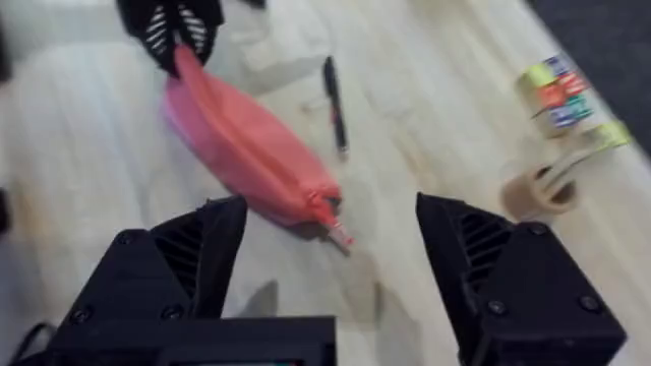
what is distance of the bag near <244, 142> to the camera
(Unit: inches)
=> 13.7 in
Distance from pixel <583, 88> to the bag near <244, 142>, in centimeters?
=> 45.9 cm
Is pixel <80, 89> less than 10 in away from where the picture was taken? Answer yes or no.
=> No
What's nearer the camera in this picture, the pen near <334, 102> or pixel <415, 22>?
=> The pen near <334, 102>
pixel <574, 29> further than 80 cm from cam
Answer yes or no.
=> Yes
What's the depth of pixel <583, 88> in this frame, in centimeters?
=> 50.4 cm
